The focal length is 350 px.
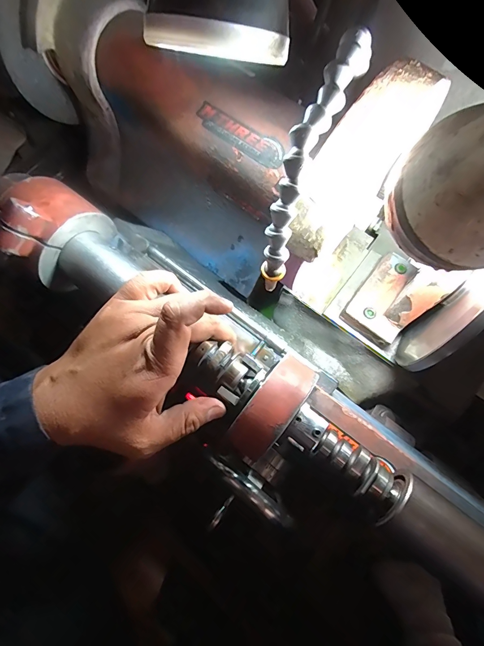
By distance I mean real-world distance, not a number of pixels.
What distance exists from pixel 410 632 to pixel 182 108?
79.0 centimetres

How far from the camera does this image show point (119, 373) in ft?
0.773

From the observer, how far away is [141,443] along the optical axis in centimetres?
23.8

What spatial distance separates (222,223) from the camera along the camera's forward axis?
425mm

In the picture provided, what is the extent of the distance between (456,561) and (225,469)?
208mm

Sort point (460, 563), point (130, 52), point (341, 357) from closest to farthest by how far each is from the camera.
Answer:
point (460, 563) → point (130, 52) → point (341, 357)

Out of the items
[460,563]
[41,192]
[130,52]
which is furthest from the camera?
[130,52]

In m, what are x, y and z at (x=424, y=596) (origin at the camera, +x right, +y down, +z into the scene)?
(0.301, 0.452, 0.575)

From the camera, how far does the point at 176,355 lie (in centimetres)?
23.4

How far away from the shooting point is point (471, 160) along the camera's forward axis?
142 millimetres

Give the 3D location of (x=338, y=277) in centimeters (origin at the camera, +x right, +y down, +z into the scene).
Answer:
(11.6, -5.5, 41.9)

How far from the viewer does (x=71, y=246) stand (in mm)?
293

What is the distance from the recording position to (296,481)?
785 millimetres

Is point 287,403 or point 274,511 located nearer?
point 287,403

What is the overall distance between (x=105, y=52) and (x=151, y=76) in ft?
0.202

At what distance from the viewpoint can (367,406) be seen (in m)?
0.439

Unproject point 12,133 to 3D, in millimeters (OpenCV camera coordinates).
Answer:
(-319, -264, 484)

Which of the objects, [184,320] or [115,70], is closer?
[184,320]

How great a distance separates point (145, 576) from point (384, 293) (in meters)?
0.740

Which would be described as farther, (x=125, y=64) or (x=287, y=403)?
(x=125, y=64)

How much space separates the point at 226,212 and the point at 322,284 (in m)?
0.142

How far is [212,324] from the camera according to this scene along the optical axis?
0.269 meters

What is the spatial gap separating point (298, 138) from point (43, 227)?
0.674 ft
